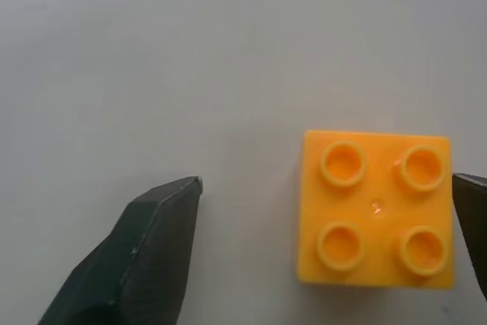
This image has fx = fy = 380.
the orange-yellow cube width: 3 centimeters
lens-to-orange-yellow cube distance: 8 centimeters
